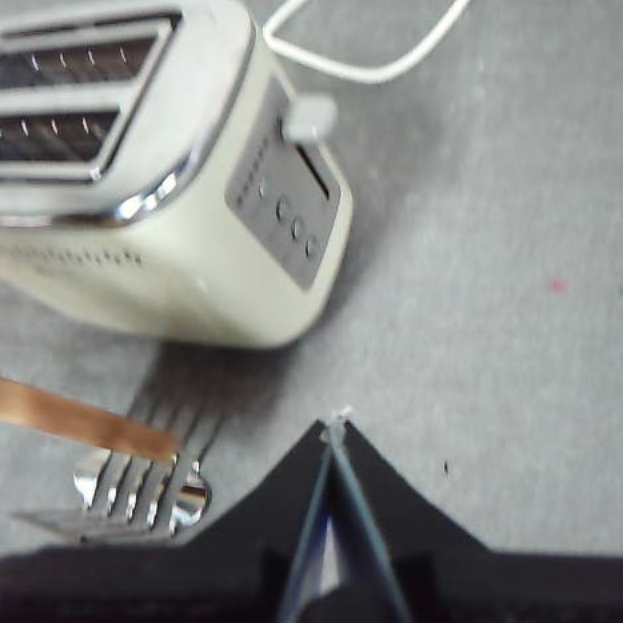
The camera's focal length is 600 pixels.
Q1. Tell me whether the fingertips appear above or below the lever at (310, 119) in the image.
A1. Below

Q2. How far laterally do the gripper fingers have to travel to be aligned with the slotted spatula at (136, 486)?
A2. Left 14.2cm

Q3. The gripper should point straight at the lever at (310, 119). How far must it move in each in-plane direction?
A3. Left 1.5cm, then up 5.4cm

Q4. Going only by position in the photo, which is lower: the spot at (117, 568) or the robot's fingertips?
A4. The spot at (117, 568)

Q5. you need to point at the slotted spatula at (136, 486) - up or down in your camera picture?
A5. Down

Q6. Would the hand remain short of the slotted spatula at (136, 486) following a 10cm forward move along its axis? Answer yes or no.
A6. Yes

